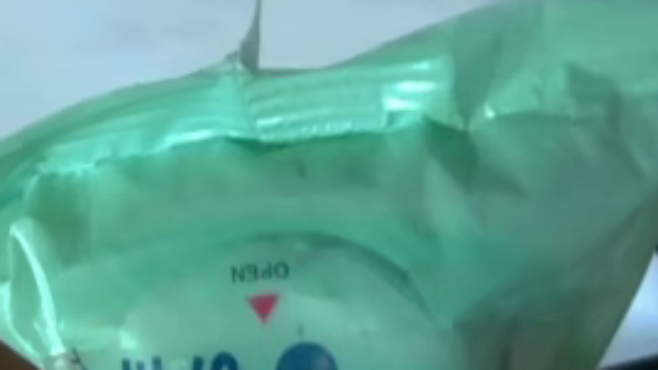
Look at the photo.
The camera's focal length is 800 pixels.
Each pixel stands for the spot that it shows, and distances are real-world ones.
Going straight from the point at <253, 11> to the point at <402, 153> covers 25.0 cm.
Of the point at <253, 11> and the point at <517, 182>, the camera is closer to the point at <517, 182>.
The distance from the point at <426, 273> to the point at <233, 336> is 1.8 cm.
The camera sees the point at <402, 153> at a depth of 7.9 cm.
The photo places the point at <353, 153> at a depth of 7.9 cm.
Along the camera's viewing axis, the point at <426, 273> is 7.1 cm out.
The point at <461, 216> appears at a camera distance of 7.5 cm.
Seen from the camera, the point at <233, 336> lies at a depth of 6.5 cm.
